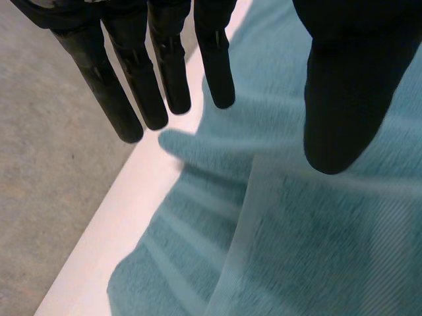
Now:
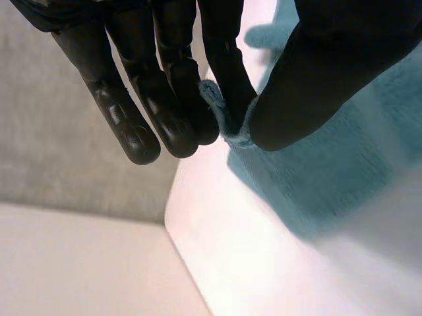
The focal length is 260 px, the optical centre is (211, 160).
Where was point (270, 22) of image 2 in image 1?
[191, 131]
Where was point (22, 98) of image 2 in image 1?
out of view
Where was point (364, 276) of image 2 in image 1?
out of view
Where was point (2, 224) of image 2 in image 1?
out of view
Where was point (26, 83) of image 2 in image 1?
out of view
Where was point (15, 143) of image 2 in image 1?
out of view
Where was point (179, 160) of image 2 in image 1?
[71, 253]
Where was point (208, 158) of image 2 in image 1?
[97, 266]
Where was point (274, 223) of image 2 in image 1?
out of view
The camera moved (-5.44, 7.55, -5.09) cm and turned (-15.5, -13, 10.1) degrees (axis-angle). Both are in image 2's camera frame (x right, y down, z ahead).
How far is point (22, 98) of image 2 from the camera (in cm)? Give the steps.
Same point in image 1: out of view, so can't triangulate
Depth ≈ 52.0 cm
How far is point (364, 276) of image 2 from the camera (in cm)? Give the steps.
Same point in image 1: out of view, so can't triangulate
Depth ≈ 20.6 cm
